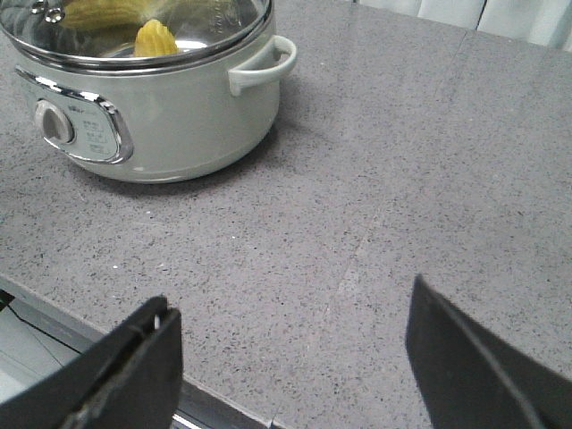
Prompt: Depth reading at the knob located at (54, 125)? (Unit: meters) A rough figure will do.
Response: Approximately 0.37m.

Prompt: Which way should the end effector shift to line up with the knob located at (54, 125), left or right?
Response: Left, judging by the image.

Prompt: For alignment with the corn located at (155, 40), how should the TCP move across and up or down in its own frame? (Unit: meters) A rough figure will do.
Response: It's 0.14m left and 0.07m up.

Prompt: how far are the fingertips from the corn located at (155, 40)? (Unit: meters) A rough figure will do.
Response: 0.41m in a straight line.

